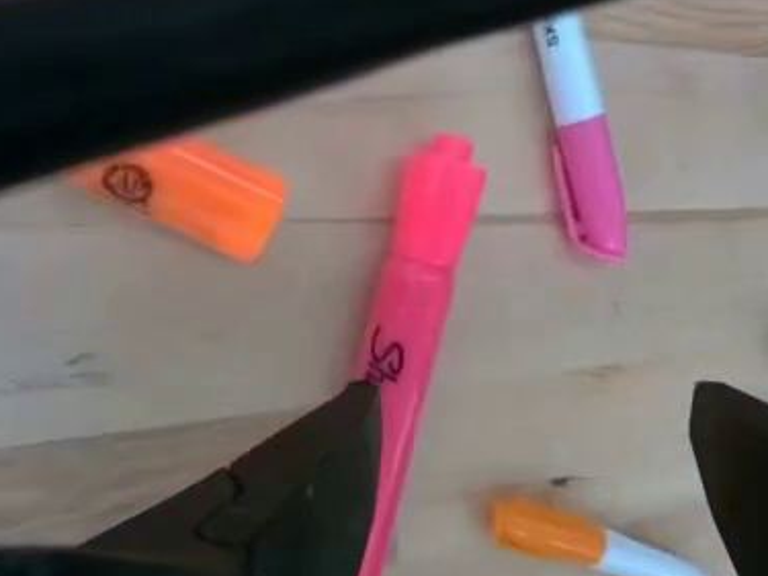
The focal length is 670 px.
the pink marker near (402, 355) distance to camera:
15 centimetres
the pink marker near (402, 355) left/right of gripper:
left
